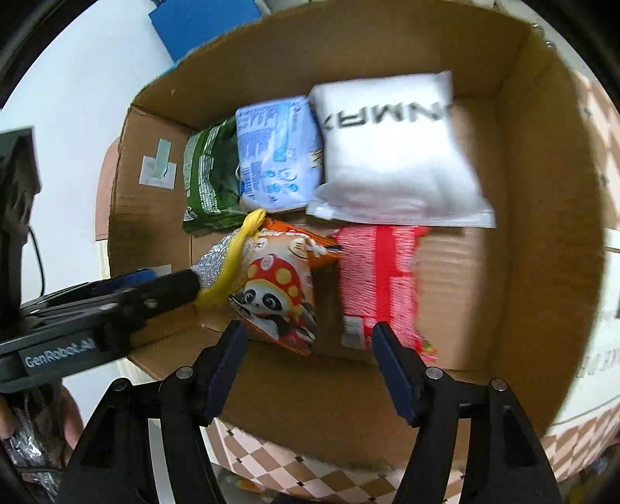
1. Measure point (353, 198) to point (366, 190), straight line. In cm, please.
1.2 centimeters
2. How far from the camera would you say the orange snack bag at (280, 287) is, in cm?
16.1 centimeters
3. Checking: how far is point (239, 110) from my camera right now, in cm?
17.2 centimeters
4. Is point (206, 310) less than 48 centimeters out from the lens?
Yes
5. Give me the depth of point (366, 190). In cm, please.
13.5 centimeters
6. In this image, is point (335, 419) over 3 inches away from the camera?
Yes
